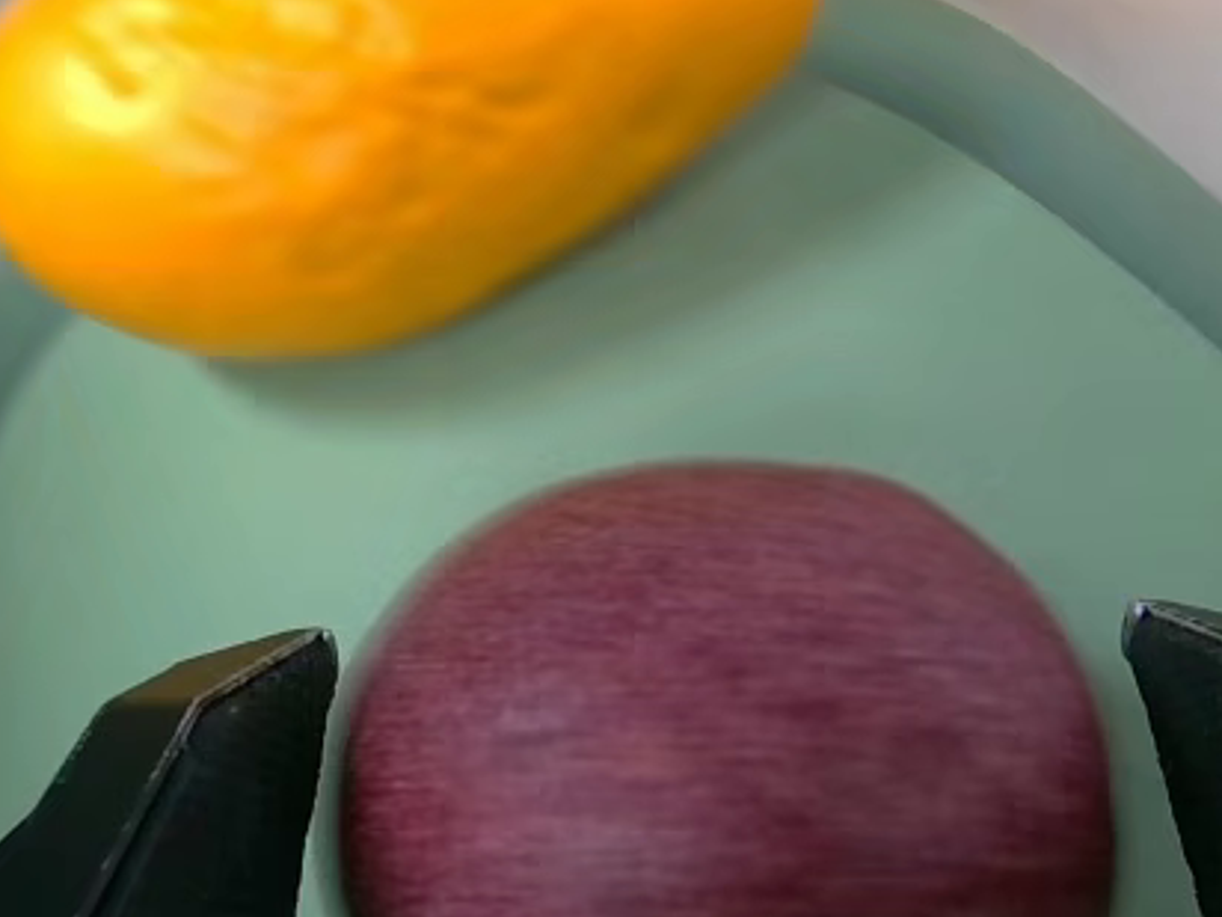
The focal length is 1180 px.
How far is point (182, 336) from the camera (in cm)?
14.7
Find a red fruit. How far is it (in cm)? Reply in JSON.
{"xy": [731, 847], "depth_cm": 7.6}
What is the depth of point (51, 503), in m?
0.16
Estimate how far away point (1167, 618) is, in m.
0.10
